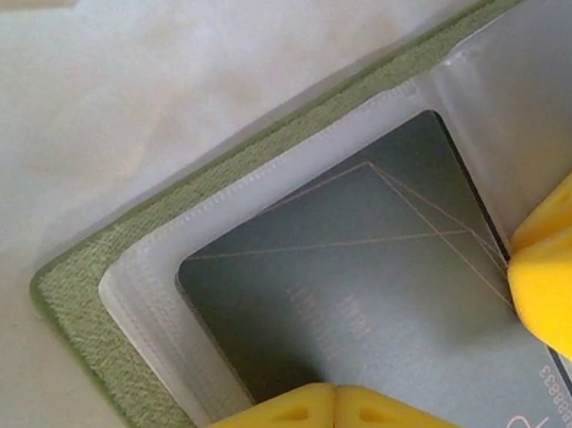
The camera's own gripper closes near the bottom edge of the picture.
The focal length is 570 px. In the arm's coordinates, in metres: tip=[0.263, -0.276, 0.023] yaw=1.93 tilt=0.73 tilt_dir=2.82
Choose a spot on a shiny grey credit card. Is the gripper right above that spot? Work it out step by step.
Shiny grey credit card: at (368, 289)
Going straight down, the gripper lands at: (306, 401)
Offset right in the image ≈ 0.009 m
Offset up in the image ≈ 0.020 m
Image right, in the arm's axes = (cos(yaw), sin(yaw)) = (cos(1.93), sin(1.93)) = (-0.352, 0.936)
Image up, in the arm's axes = (-sin(yaw), cos(yaw)) = (-0.936, -0.352)
Move = offset right × image right + offset up × image up = 0.009 × (-0.352, 0.936) + 0.020 × (-0.936, -0.352) = (-0.022, 0.001) m
Target = tip + move = (0.263, -0.276) + (-0.022, 0.001) = (0.241, -0.275) m
Distance to move = √((-0.022)² + 0.001²) = 0.022 m
Lined up (within 0.02 m)? 0.022 ≥ 0.02, so no
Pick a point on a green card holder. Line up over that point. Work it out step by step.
Green card holder: at (93, 304)
Going straight down, the gripper lands at: (306, 401)
Offset right in the image ≈ -0.037 m
Offset up in the image ≈ 0.018 m
Image right, in the arm's axes = (cos(yaw), sin(yaw)) = (cos(1.93), sin(1.93)) = (-0.352, 0.936)
Image up, in the arm's axes = (-sin(yaw), cos(yaw)) = (-0.936, -0.352)
Move = offset right × image right + offset up × image up = -0.037 × (-0.352, 0.936) + 0.018 × (-0.936, -0.352) = (-0.004, -0.041) m
Target = tip + move = (0.263, -0.276) + (-0.004, -0.041) = (0.259, -0.317) m
Distance to move = √((-0.004)² + (-0.041)²) = 0.041 m
Lined up before the move (within 0.02 m)? 0.041 ≥ 0.02, so no
